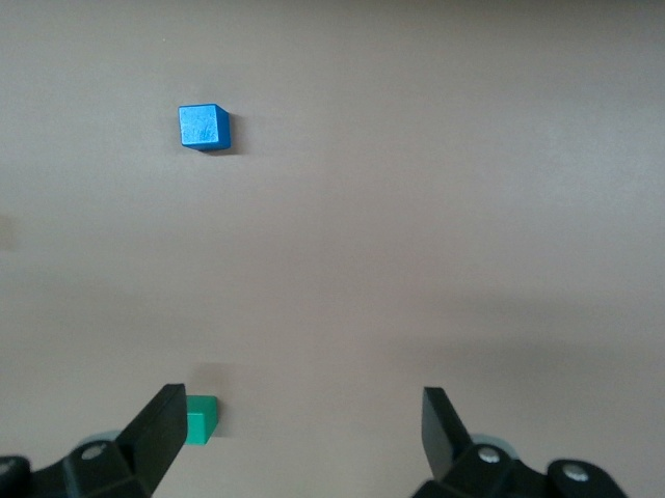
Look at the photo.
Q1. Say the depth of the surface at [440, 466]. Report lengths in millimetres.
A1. Roughly 126 mm

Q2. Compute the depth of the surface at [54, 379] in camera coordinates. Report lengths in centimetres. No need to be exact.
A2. Roughly 61 cm

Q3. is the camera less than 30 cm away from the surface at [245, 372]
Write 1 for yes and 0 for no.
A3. 0

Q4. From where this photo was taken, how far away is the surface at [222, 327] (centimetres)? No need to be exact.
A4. Roughly 59 cm

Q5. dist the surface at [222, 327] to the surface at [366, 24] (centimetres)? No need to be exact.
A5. Roughly 46 cm

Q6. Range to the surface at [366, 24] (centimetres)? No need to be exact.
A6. Roughly 52 cm

